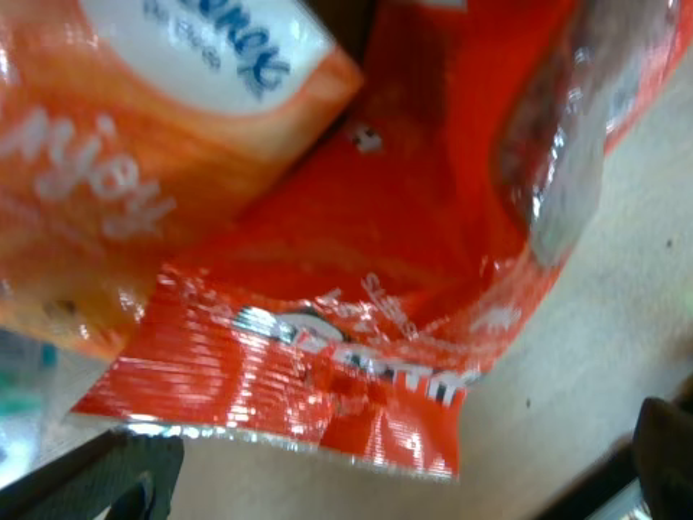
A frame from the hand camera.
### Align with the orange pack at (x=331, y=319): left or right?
left

